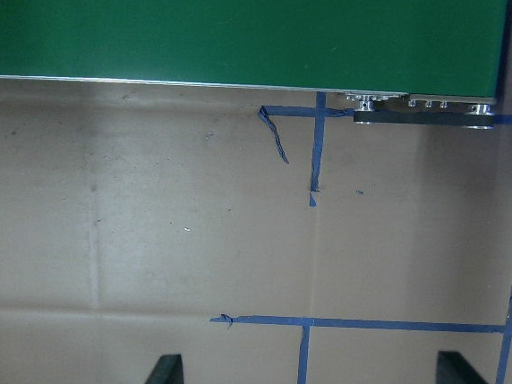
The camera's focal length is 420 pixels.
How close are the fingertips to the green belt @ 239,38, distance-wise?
About 29.5 cm
